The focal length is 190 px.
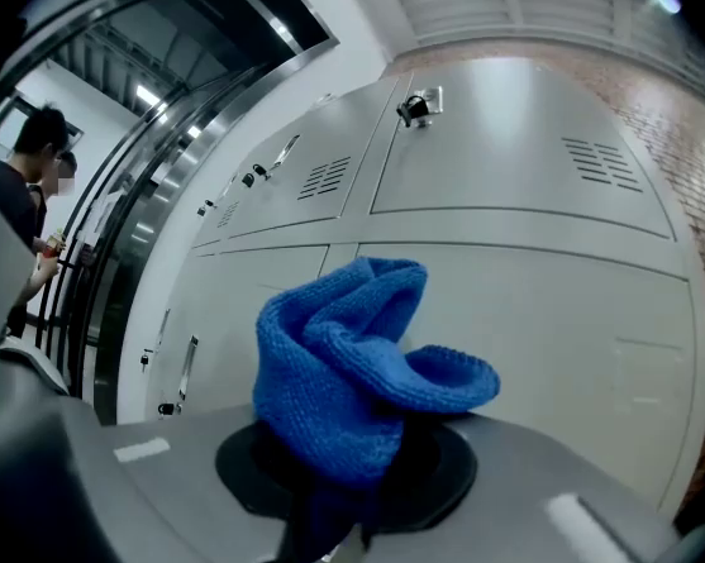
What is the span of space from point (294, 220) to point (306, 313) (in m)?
0.175

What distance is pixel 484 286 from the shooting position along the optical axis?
0.099 m

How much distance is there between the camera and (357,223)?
0.166m

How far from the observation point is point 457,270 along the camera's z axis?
0.361ft

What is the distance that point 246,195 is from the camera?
368 mm

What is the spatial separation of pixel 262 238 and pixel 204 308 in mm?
158

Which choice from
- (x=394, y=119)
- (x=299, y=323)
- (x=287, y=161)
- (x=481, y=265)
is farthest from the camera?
(x=287, y=161)

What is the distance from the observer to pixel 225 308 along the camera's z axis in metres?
0.225

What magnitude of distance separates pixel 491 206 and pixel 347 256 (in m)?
0.115

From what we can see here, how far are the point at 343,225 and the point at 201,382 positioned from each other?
0.886 ft

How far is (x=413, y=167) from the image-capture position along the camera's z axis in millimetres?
163

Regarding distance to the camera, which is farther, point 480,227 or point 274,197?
point 274,197

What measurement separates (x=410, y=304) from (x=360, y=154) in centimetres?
20.8

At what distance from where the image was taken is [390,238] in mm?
143

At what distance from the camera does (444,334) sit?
10.0 cm

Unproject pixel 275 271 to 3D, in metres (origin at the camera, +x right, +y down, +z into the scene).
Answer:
(-0.083, -0.011, 0.198)

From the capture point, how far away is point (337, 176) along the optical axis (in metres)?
0.215

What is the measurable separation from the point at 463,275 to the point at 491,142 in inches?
5.61

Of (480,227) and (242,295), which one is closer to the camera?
(480,227)

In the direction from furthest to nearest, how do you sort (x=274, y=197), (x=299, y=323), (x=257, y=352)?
(x=274, y=197), (x=257, y=352), (x=299, y=323)

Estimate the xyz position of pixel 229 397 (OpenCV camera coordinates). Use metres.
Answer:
(-0.130, 0.122, 0.161)

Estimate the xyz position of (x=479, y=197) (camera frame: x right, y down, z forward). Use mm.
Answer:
(93, -62, 121)

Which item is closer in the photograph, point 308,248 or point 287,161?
point 308,248
